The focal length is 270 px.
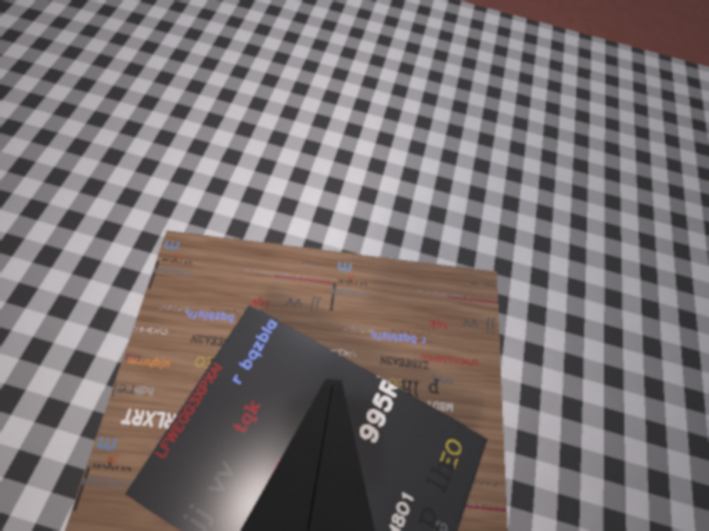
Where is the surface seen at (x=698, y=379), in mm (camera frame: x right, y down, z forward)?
(307, 102, 245)

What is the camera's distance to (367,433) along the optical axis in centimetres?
18.6

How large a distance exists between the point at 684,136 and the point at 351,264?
432mm

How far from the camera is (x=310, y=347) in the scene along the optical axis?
0.654 feet

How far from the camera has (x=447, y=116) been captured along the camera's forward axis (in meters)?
0.313

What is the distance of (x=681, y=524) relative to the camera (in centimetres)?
21.2

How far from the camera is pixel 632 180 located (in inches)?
11.95

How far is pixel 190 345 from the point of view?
22.5cm

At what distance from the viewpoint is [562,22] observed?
1653 millimetres

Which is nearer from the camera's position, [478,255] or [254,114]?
[478,255]

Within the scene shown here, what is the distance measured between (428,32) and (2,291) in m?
0.518

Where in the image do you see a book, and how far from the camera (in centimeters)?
(266, 412), 18.6 centimeters

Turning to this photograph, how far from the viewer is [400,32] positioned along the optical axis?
1.138 feet

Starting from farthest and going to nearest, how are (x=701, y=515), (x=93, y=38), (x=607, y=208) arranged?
(x=93, y=38), (x=607, y=208), (x=701, y=515)

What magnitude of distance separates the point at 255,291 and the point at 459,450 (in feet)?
0.646

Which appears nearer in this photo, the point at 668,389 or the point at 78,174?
the point at 668,389

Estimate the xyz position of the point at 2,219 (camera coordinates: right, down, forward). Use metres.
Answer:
(-0.317, -0.042, 0.247)

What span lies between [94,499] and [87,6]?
1.674ft
